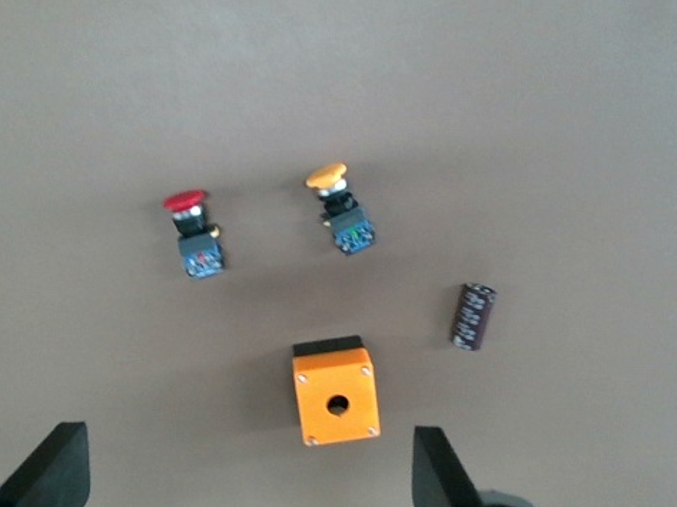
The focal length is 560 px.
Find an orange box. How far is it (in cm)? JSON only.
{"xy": [332, 368], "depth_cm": 50.7}
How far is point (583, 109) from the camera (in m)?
0.515
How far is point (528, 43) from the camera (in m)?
0.499
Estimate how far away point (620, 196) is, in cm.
53.8
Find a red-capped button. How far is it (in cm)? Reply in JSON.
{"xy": [182, 201], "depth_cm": 49.7}
